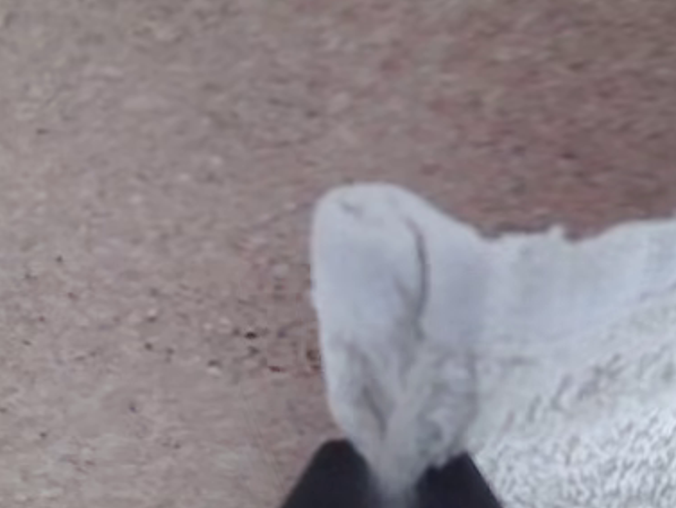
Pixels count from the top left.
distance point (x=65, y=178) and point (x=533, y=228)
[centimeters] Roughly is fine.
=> 6
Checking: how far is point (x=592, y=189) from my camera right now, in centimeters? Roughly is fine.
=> 12
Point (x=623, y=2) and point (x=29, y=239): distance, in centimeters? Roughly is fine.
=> 8
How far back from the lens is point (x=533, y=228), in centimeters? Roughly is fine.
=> 12
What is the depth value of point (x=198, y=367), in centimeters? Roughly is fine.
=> 12
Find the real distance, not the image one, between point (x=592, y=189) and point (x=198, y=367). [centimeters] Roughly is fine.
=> 5
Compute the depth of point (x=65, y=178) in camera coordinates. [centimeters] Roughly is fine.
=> 11
